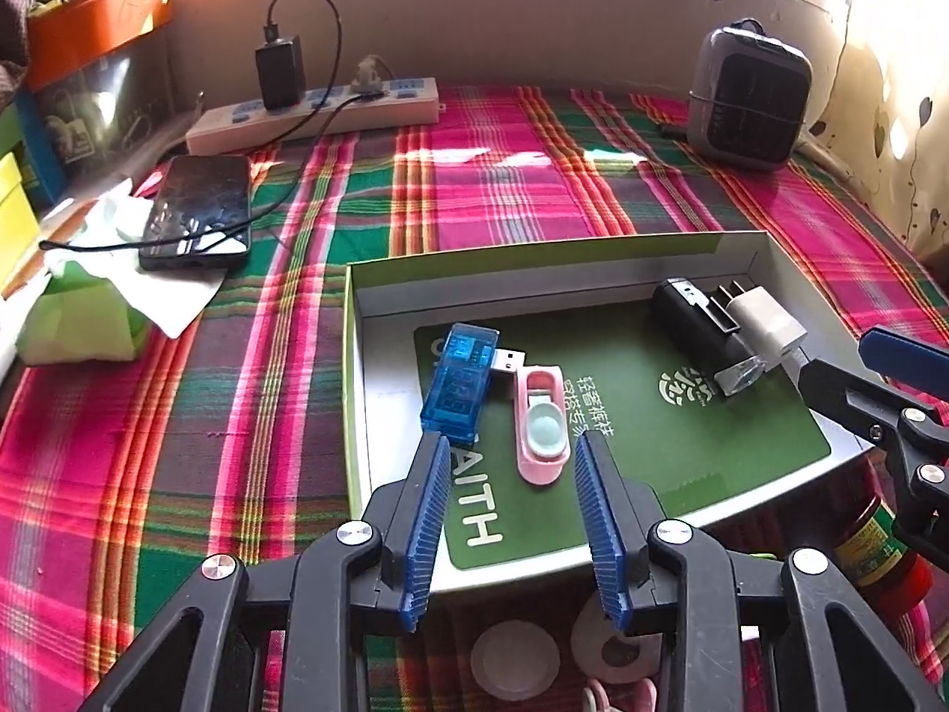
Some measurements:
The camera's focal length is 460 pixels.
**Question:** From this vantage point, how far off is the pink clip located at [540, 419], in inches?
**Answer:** 6.5 inches.

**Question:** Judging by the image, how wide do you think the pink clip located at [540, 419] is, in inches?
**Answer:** 0.8 inches.

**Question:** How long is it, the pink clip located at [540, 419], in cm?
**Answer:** 4.7 centimetres.

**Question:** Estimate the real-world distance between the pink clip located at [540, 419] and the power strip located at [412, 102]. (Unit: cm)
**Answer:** 33.3 centimetres.

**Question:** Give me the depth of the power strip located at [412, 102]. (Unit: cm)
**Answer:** 37.8 centimetres.

